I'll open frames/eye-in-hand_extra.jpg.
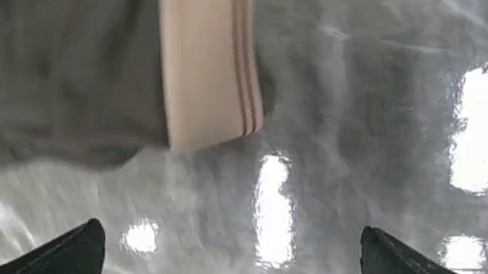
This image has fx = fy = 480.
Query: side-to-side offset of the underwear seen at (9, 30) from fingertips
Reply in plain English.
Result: 88mm to the left to line up with the underwear seen at (9, 30).
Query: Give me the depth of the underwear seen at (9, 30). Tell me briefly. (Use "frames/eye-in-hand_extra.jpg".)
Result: Roughly 183mm.
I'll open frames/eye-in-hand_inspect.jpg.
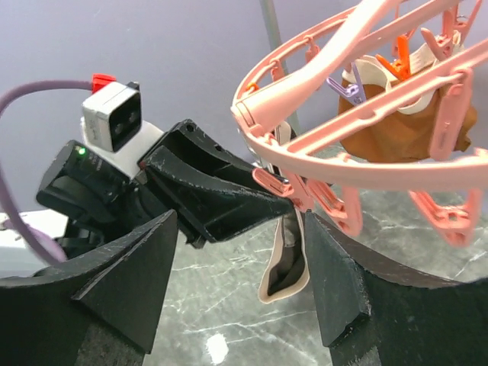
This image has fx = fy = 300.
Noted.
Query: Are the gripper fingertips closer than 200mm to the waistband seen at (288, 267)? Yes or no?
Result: no
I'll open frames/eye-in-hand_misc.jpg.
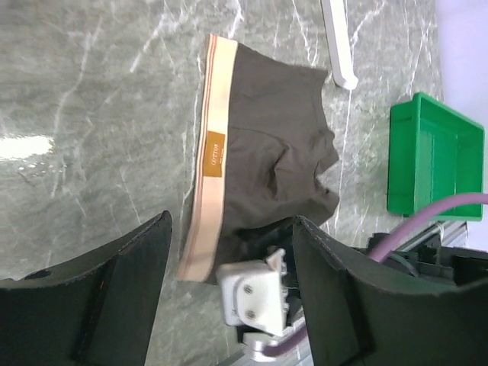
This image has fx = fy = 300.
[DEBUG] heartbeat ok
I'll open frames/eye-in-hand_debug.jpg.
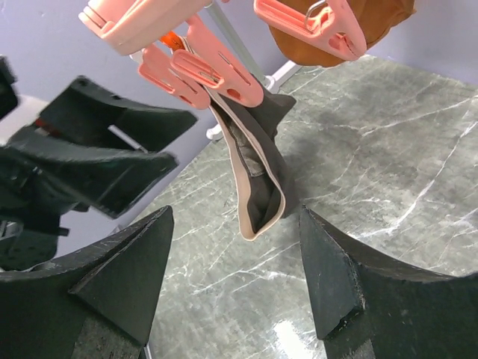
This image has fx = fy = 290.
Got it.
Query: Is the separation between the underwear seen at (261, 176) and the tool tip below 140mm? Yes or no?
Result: no
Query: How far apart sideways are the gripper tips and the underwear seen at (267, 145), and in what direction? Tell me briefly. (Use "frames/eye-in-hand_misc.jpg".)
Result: About 37mm to the right, I think.
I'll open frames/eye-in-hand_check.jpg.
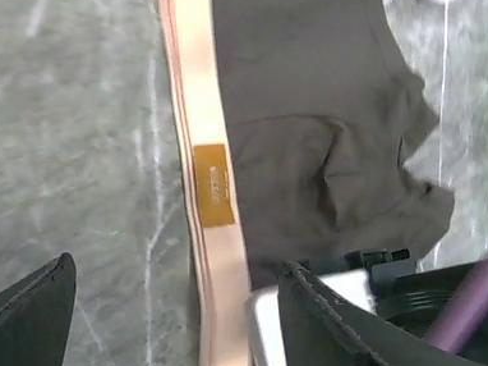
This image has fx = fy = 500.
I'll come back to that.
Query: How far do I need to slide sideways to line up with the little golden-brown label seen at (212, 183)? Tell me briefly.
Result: Something like 16mm to the right.
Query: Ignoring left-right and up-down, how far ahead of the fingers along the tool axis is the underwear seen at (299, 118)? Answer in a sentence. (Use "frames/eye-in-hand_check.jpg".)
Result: I'd say 221mm.
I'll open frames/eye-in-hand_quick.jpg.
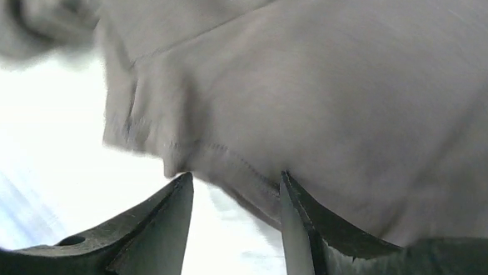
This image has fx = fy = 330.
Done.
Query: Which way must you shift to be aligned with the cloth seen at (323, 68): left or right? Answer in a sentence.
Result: I'd say right.
